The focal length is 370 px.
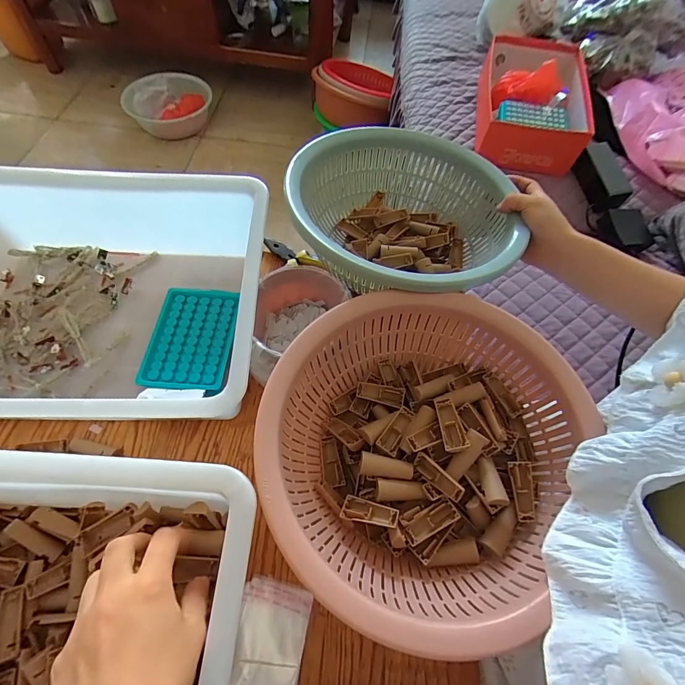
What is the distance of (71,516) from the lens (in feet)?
1.150

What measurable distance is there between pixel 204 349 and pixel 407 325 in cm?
23.4

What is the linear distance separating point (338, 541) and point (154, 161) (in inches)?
59.33

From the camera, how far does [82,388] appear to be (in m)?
0.412

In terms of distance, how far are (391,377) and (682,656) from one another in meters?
0.280

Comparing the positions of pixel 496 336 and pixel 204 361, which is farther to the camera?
pixel 204 361

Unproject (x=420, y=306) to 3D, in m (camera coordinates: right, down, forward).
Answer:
(0.078, -0.035, 0.370)

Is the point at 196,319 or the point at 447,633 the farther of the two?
the point at 196,319

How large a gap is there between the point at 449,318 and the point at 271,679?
0.358 m

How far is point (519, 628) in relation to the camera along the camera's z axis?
24.8 centimetres

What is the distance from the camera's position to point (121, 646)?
0.670 ft

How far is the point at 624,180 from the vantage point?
0.736 metres

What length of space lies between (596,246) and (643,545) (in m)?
0.293

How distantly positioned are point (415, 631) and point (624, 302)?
15.18 inches

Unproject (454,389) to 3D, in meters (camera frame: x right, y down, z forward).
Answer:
(0.115, 0.048, 0.381)

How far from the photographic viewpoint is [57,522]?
0.339 metres

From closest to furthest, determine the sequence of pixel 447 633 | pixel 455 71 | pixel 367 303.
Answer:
pixel 447 633 → pixel 367 303 → pixel 455 71

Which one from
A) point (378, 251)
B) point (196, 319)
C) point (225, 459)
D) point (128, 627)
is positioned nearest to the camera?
point (128, 627)

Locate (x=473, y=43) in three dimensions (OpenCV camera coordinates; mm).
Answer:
(338, -772, 958)

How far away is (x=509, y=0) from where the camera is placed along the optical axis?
846 mm

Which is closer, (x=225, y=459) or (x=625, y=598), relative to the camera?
(x=625, y=598)

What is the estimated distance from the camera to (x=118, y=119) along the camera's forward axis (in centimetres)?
142.5

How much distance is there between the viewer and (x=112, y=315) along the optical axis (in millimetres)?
458
